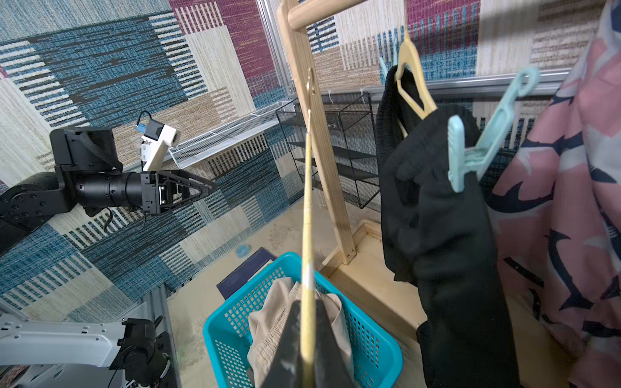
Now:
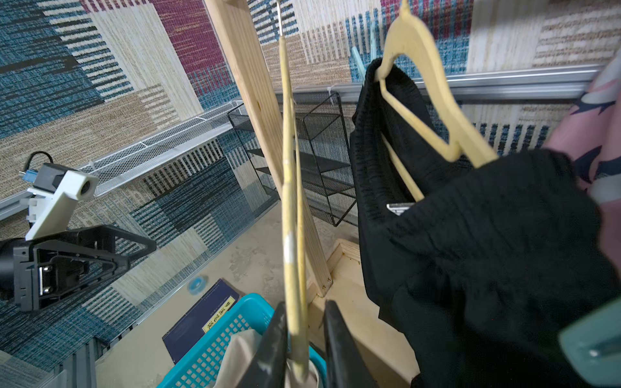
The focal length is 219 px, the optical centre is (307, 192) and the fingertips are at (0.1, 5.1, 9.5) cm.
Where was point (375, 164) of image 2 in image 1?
[390, 138]
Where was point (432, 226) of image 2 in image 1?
[410, 153]
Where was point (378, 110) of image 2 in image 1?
[396, 103]
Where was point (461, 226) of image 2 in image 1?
[422, 149]
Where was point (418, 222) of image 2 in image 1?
[404, 152]
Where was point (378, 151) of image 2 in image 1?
[393, 130]
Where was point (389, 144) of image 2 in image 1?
[403, 127]
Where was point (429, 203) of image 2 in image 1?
[408, 140]
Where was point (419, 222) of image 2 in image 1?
[404, 152]
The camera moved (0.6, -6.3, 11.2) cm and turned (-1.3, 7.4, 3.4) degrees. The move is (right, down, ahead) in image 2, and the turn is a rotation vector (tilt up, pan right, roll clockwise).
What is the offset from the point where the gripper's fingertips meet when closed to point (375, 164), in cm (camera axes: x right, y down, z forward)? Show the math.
In image 1: (390, 138)
Lens distortion: small, but non-square pixels can throw off triangulation
Depth by eye ≈ 23.4 cm
Right of the camera ≈ 7.3 cm
Down from the camera ≈ -2.8 cm
Offset = (right, down, depth) - fingertips = (7.3, -2.8, 23.4) - (0.1, 5.1, 9.5) = (7.2, -7.9, 13.9) cm
Between the fingers? no
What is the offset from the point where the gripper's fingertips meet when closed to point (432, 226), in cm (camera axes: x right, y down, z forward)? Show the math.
In image 1: (410, 153)
Lens distortion: small, but non-square pixels can throw off triangulation
Depth by eye ≈ 10.5 cm
Right of the camera = (x - centre x) * depth / focal length = (432 - 307) * 10.5 / 219 = 6.0 cm
Down from the camera = (y - centre y) * depth / focal length = (226 - 192) * 10.5 / 219 = 1.6 cm
Offset = (right, down, depth) - fingertips = (6.0, 1.6, 10.5) - (0.1, 5.1, 9.5) = (5.9, -3.5, 1.0) cm
Between the fingers? no
